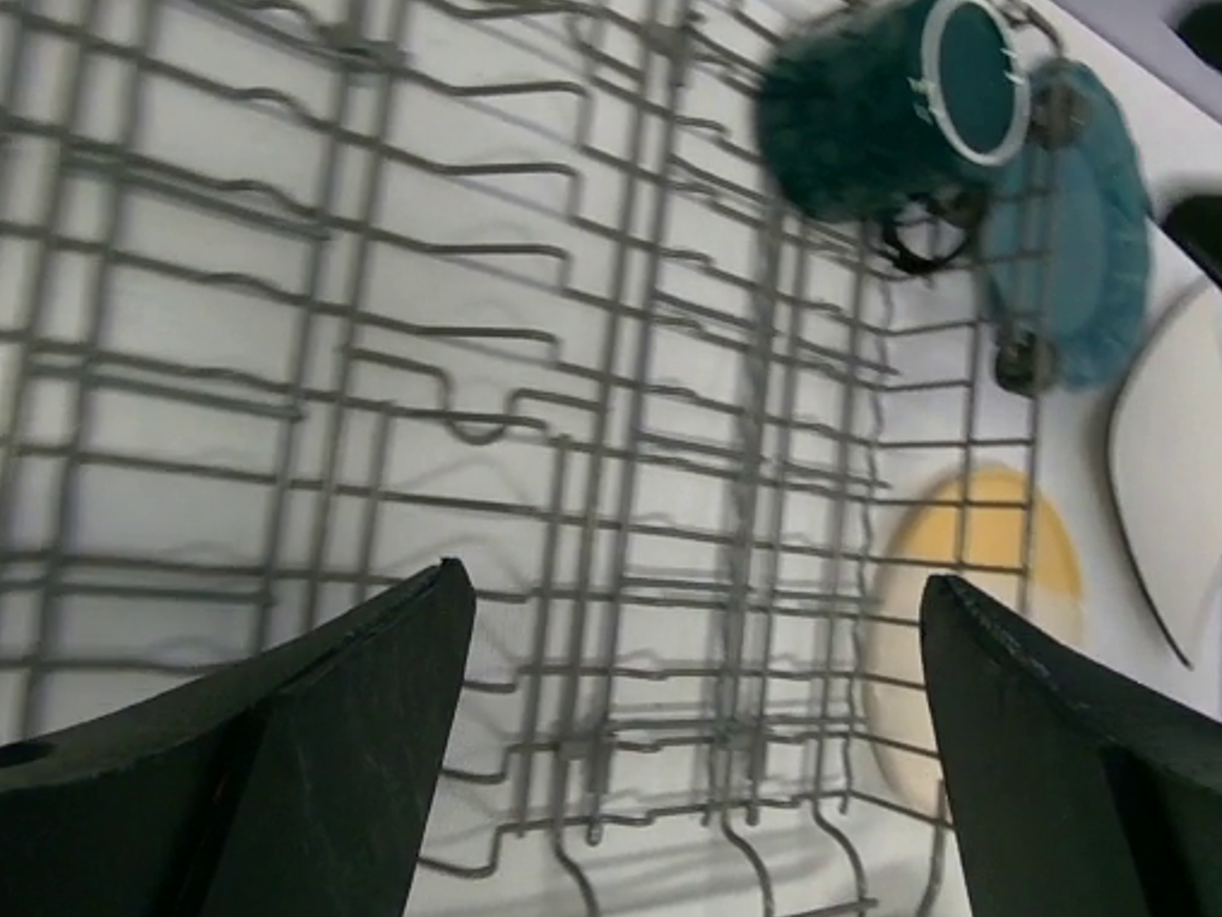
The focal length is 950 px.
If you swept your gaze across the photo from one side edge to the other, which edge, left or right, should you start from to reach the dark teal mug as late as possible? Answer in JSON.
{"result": "left"}
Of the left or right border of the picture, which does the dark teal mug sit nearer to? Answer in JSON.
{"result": "right"}
